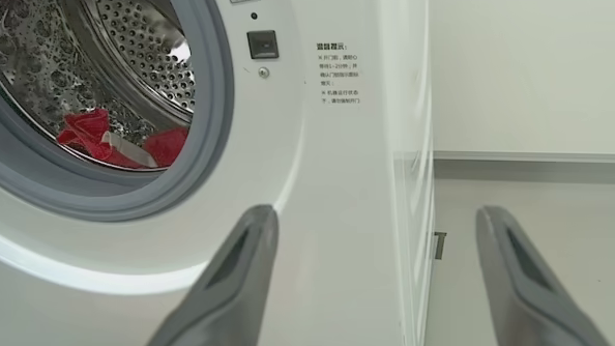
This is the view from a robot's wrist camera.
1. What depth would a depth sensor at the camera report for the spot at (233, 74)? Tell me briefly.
Depth: 38.3 cm.
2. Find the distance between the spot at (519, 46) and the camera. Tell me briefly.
Close to 84.4 cm.
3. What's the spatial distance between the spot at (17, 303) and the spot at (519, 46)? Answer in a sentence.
I get 80.6 cm.
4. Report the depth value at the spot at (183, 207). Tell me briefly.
45.9 cm from the camera.
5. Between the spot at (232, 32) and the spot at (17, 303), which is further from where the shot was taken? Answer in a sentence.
That's the spot at (17, 303).
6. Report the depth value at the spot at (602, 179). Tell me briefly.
96.5 cm or so.
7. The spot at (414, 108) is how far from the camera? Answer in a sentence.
The camera is 49.8 cm from the spot at (414, 108).
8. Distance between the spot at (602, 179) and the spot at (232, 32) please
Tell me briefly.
Estimated: 88.3 cm.
